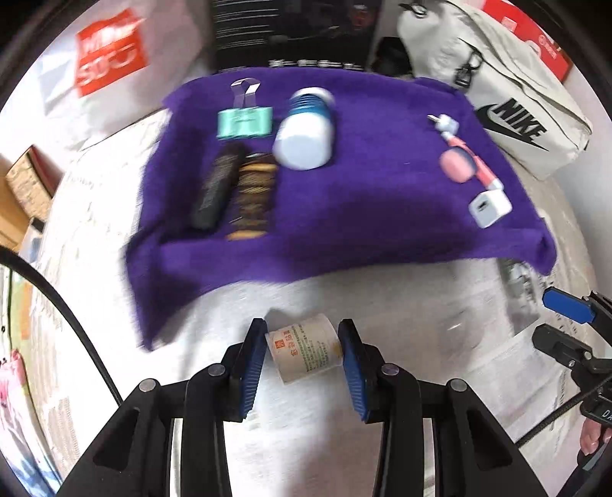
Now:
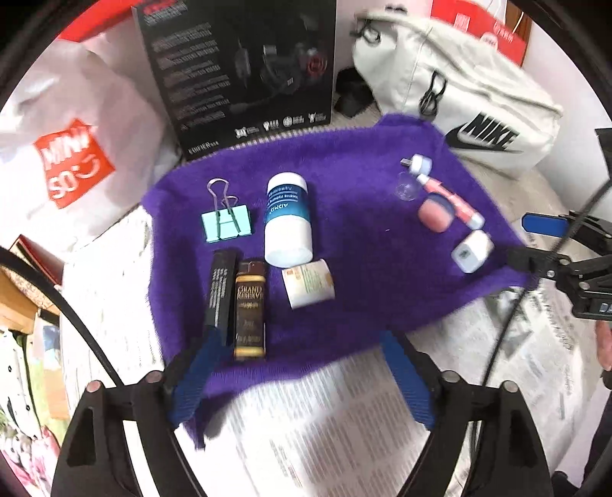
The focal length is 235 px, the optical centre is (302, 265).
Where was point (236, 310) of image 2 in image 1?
[234, 196]
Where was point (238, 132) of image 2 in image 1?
[273, 63]
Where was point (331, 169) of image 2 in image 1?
[358, 105]
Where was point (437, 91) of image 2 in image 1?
[473, 65]
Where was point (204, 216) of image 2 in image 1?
[221, 113]
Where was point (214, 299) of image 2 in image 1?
[210, 181]
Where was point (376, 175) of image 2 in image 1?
[401, 121]
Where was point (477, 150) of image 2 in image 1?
[504, 133]
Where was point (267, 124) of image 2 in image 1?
[303, 62]
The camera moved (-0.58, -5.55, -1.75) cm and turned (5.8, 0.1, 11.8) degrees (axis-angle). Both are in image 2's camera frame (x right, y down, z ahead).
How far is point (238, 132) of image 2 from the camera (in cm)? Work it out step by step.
In image 1: (273, 63)
Lens distortion: too large to triangulate
Depth by eye ≈ 26.0 cm
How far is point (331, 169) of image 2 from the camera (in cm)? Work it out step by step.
In image 1: (358, 105)
Lens distortion: too large to triangulate
Depth by eye ≈ 24.2 cm
